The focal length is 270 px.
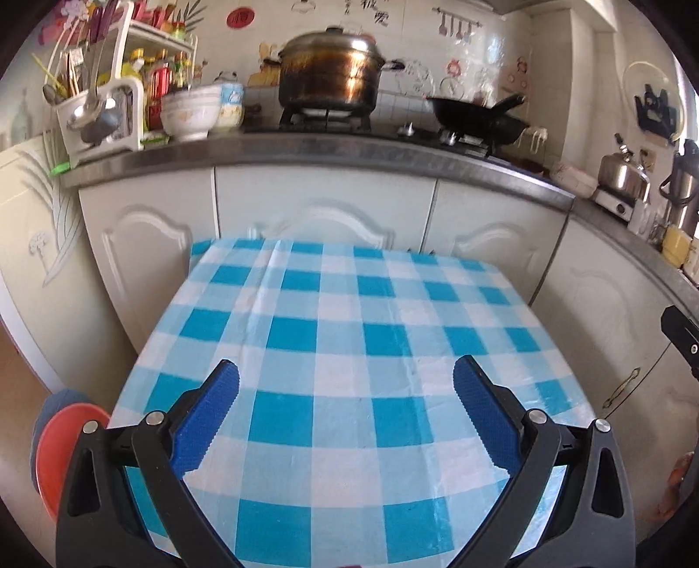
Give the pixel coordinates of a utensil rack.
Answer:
(135, 109)

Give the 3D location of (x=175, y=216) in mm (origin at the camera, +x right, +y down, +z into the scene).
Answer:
(-342, -139, 448)

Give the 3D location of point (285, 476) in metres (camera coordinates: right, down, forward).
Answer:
(-0.049, 0.155, 0.174)

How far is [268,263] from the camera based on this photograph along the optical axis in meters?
0.429

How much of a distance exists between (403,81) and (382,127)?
209 millimetres

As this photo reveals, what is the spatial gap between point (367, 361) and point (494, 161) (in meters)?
0.452

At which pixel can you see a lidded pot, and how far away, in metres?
[330, 65], 0.434 metres

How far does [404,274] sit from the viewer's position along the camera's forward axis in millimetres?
454

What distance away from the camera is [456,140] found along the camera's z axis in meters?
0.633

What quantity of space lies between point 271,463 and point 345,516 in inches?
2.99

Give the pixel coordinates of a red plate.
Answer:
[56, 454]

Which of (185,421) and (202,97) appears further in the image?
(202,97)

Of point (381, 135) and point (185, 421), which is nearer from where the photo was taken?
point (185, 421)

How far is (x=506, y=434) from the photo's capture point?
64 millimetres

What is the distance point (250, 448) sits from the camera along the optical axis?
188 mm

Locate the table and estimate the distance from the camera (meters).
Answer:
(340, 332), 0.324 meters

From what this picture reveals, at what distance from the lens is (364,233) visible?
513mm

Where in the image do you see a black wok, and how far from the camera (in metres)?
(478, 118), 0.521 metres

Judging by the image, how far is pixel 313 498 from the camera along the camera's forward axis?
16.1 centimetres

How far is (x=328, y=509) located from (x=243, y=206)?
47.5cm

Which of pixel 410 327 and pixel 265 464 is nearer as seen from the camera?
pixel 265 464

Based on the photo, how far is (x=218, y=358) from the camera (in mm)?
262
